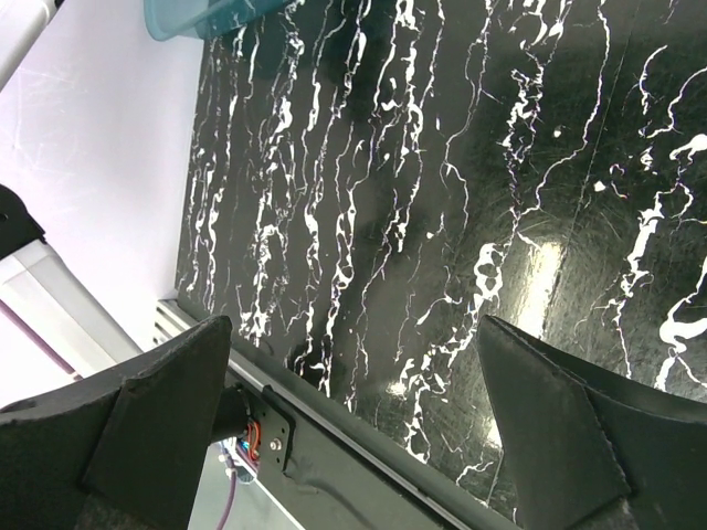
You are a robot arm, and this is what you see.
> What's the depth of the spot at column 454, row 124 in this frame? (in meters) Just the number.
0.358
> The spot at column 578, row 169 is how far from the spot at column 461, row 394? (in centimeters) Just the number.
19.4
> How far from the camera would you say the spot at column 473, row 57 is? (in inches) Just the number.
13.6
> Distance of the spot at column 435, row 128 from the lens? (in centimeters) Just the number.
37.1
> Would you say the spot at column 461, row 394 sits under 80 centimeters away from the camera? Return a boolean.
True
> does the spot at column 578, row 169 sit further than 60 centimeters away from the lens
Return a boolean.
False
